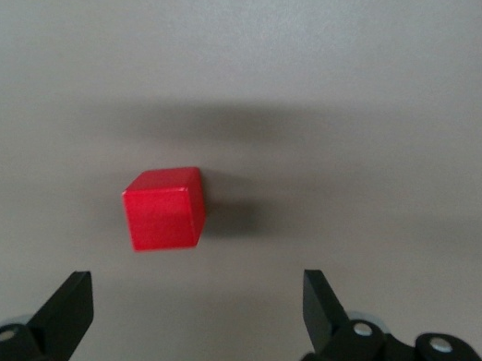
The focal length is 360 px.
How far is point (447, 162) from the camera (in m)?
0.278
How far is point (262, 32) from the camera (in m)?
0.270
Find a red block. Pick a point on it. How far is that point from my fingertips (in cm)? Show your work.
Where the fingertips would meet: pixel (198, 278), depth ≈ 16.4 cm
Red block: pixel (163, 209), depth ≈ 25.8 cm
Forward = object depth - fingertip depth = 25.8 - 16.4 = 9.4 cm
Right of the fingertips ≈ -3.1 cm
Down from the fingertips ≈ -1.5 cm
Distance = √(forward² + right² + down²) = √(9.4² + (-3.1)² + (-1.5)²) = 10.0 cm
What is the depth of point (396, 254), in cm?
30.0
